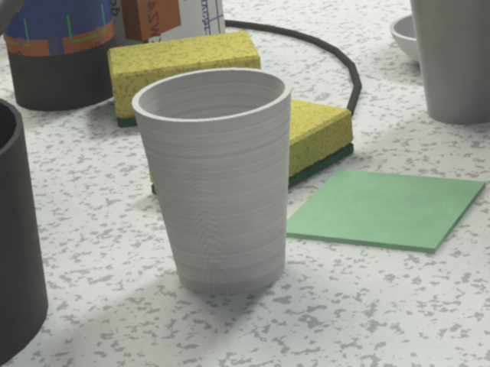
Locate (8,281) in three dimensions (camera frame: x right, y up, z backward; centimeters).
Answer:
(-10.7, -4.4, -63.3)

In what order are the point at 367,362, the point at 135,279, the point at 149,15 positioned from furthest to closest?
1. the point at 149,15
2. the point at 135,279
3. the point at 367,362

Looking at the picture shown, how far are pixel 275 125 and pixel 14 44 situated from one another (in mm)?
357

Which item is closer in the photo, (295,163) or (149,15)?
(295,163)

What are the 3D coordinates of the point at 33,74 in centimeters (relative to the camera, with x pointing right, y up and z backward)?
(-14.4, 7.4, -95.7)

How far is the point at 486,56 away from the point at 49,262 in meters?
0.294

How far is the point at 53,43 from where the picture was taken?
3.098ft

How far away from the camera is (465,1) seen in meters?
0.823

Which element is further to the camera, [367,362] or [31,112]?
[31,112]

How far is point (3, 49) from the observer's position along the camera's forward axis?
1.119 metres

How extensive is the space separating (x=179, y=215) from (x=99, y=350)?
0.075 meters

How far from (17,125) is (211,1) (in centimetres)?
42.0

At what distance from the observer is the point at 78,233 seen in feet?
2.515

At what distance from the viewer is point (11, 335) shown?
640mm

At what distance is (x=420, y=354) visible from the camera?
61.0 centimetres

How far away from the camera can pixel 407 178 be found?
2.575ft

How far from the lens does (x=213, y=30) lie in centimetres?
105.6
